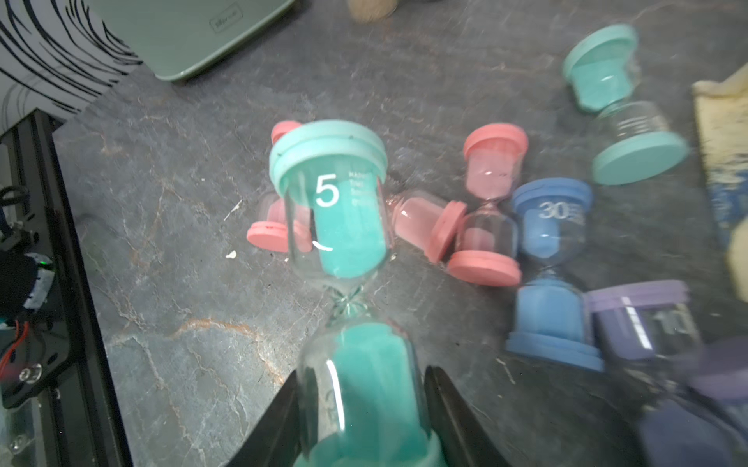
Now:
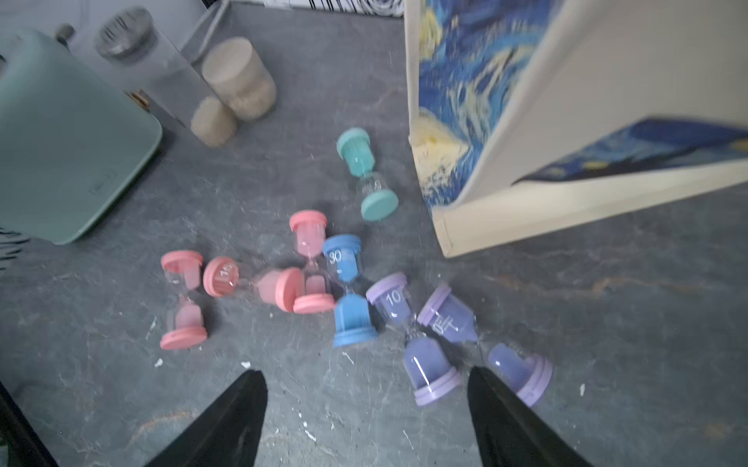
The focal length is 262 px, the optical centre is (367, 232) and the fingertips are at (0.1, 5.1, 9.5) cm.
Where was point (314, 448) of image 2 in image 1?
out of view
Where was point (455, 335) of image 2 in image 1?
out of view
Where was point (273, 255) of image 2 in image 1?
[413, 179]
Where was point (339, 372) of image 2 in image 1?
[485, 385]
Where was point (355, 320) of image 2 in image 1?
[560, 326]
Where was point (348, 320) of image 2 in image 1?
[545, 321]
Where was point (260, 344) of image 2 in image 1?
[369, 290]
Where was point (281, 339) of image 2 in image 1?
[402, 296]
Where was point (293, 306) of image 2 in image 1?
[449, 259]
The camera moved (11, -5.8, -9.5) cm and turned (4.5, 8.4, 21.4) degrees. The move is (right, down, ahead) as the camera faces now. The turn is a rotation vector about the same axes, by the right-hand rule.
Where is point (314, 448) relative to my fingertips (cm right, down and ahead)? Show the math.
In image 1: out of view, so can't triangulate
Depth by eye: about 24.9 cm
Right of the camera: about -5.0 cm
Down from the camera: about 19.2 cm
Offset = (right, down, depth) - fingertips = (-5.0, 19.2, 24.9) - (0.1, 5.1, 9.5) = (-5.1, 14.1, 15.4) cm
Is that point where the fingertips would close? no
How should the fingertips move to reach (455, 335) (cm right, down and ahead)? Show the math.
In image 1: out of view, so can't triangulate
Depth by eye: about 22.9 cm
Right of the camera: about 7.7 cm
Down from the camera: about 8.4 cm
Offset = (right, down, depth) - fingertips = (7.7, 8.4, 22.9) - (0.1, 5.1, 9.5) = (7.6, 3.3, 13.4) cm
Is that point where the fingertips would close? no
